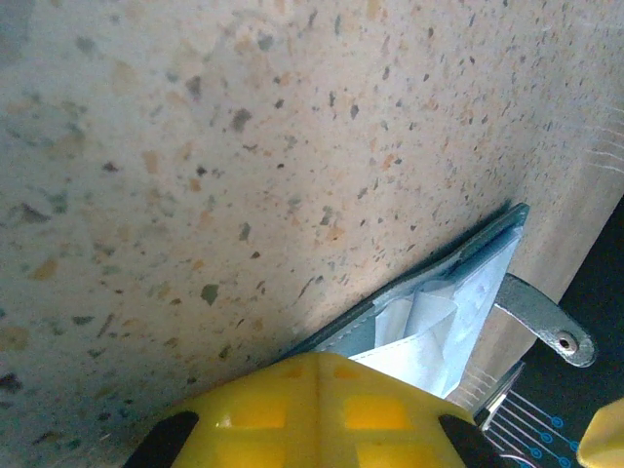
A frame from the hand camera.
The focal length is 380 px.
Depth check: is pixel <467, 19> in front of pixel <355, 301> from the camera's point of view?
yes
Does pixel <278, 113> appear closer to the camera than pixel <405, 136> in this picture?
yes
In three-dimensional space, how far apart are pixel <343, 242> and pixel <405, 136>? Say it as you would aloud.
twenty-seven millimetres
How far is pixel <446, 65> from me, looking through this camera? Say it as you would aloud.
eighty-two millimetres
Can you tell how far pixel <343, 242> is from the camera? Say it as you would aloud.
eighty-five millimetres
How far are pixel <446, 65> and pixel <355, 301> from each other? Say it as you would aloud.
sixty-one millimetres
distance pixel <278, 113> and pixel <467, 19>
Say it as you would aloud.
fifty-two millimetres
